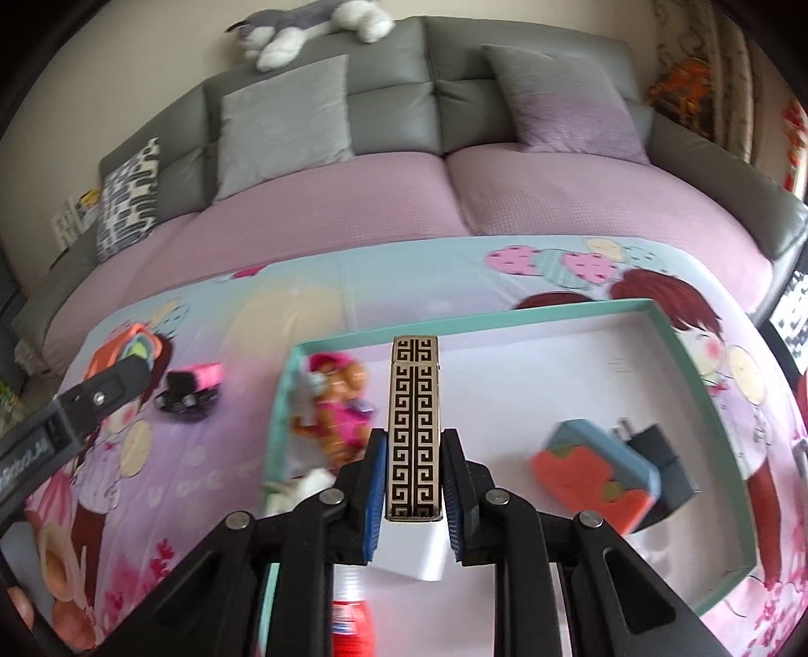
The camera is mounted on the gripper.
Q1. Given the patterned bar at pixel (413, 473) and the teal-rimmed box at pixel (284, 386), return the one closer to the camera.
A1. Closer: the patterned bar

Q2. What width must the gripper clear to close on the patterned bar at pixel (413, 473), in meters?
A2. I'd say 0.019 m.

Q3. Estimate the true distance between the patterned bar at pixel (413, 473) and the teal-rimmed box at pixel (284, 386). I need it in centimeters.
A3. 12.7 cm or so.

